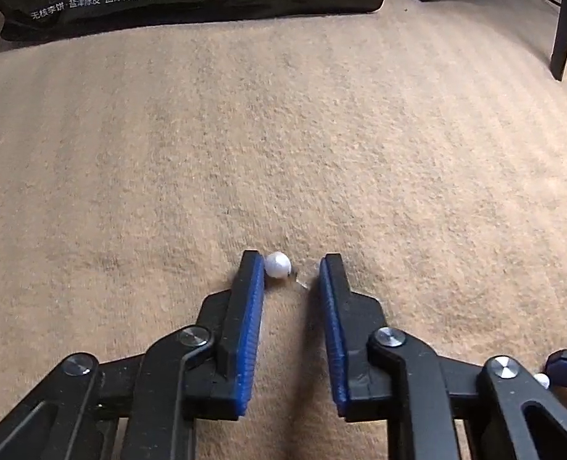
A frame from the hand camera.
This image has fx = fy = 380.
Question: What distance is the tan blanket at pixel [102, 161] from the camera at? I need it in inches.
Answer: The distance between the camera and the tan blanket at pixel [102, 161] comes out to 5.4 inches.

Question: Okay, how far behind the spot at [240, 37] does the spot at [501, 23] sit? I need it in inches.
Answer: Subtracting the depth of the spot at [240, 37] from that of the spot at [501, 23] gives 1.8 inches.

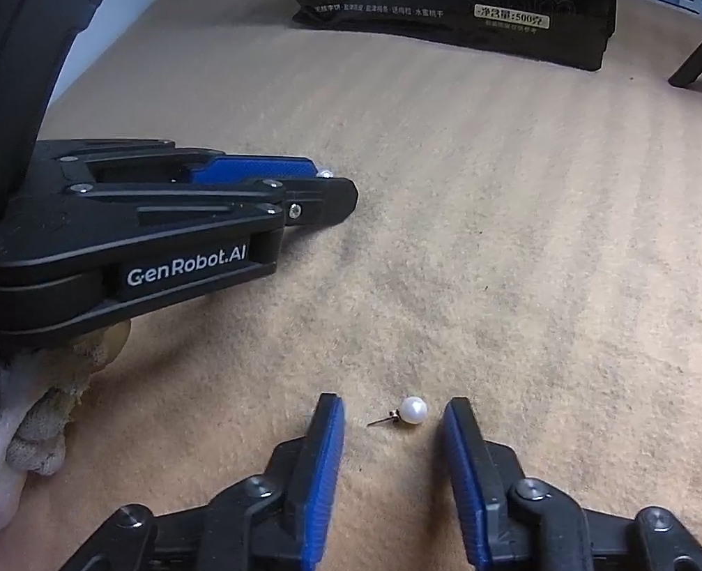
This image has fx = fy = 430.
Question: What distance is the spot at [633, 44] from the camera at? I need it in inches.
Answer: The distance between the camera and the spot at [633, 44] comes out to 8.2 inches.

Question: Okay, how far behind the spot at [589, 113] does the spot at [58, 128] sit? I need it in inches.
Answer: Subtracting the depth of the spot at [589, 113] from that of the spot at [58, 128] gives 5.8 inches.

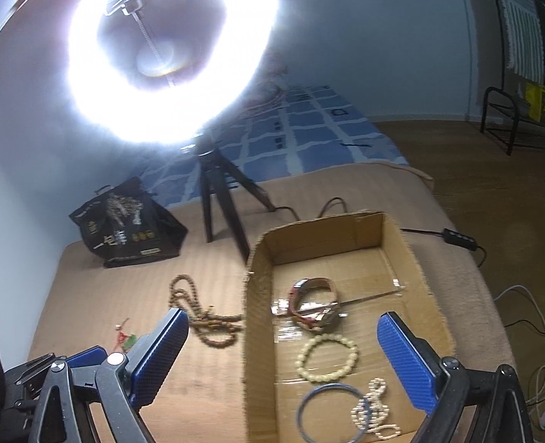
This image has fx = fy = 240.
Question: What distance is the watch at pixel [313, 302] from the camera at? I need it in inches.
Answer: The distance between the camera and the watch at pixel [313, 302] comes out to 10.4 inches.

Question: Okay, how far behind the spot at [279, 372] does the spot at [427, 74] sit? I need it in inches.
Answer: Subtracting the depth of the spot at [279, 372] from that of the spot at [427, 74] gives 36.3 inches.

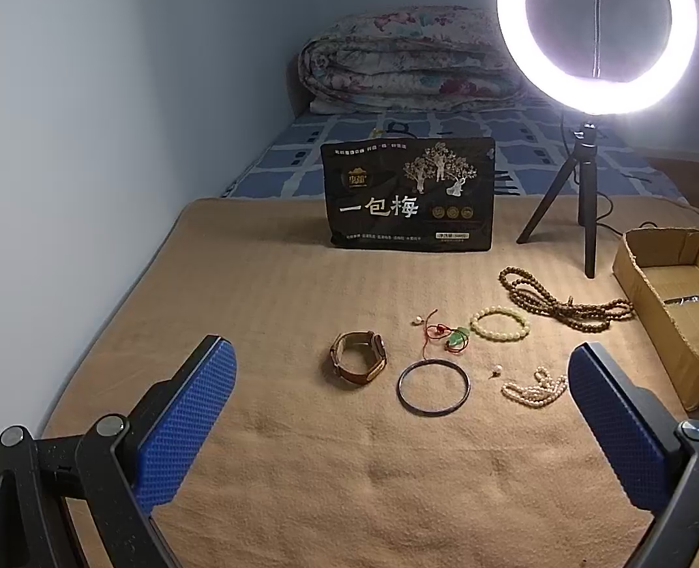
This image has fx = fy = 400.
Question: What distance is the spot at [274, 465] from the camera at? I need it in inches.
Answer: The distance between the camera and the spot at [274, 465] comes out to 13.3 inches.

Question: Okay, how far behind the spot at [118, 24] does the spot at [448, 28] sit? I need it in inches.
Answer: Subtracting the depth of the spot at [118, 24] from that of the spot at [448, 28] gives 21.3 inches.

